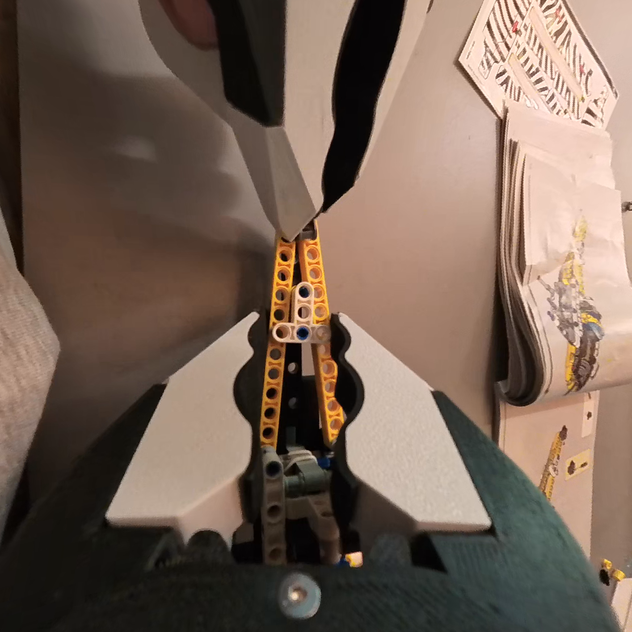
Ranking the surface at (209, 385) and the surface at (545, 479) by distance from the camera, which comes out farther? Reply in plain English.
The surface at (545, 479) is further away.
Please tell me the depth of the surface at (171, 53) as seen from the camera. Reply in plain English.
I'd estimate 0.101 meters.
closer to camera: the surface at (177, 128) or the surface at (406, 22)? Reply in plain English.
Pretty sure it's the surface at (406, 22).
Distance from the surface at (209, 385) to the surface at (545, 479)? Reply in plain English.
Roughly 0.301 meters.
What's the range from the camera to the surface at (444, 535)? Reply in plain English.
I'd say 0.059 meters.
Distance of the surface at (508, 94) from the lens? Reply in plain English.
Close to 0.245 meters.
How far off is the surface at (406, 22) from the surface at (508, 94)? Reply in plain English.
Somewhere around 0.186 meters.
